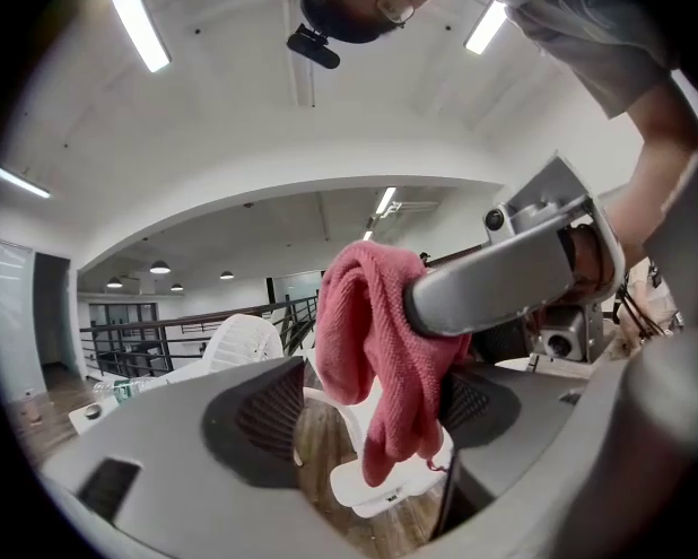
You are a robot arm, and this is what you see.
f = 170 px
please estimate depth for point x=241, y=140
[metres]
1.48 m
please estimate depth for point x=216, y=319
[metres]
1.41 m
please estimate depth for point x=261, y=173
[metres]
1.48 m
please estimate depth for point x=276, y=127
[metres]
1.51 m
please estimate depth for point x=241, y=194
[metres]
1.46 m
